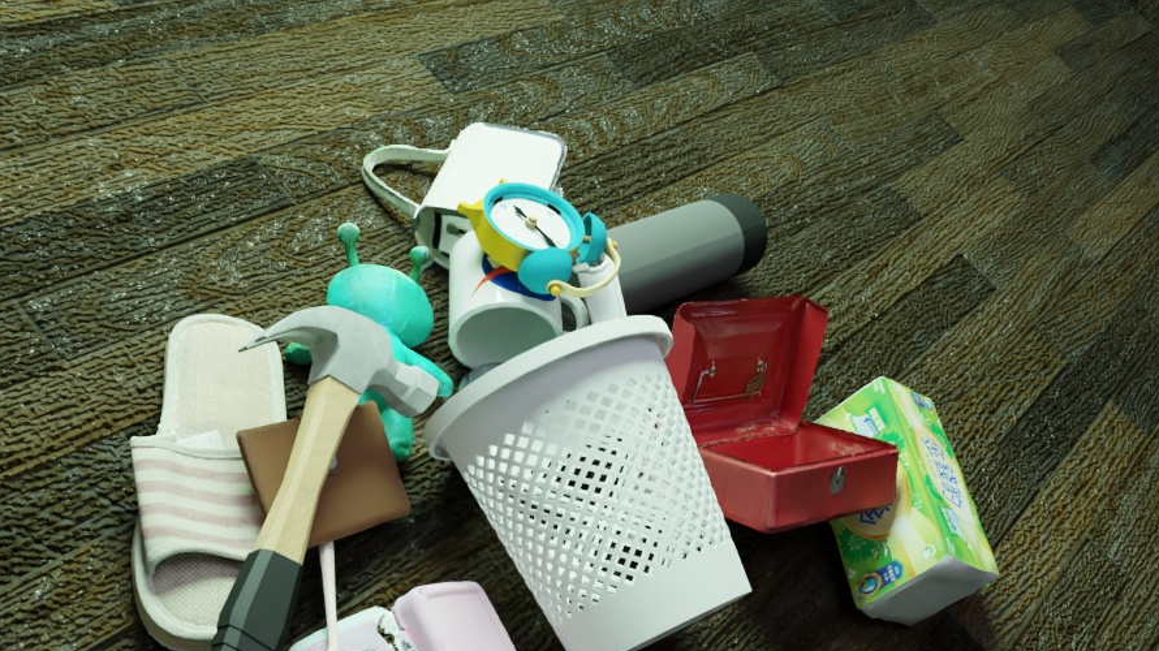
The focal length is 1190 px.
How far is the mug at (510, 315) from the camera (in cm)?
99.2
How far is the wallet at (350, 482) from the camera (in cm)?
80.9
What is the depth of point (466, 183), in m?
1.036
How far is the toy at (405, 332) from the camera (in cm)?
91.5
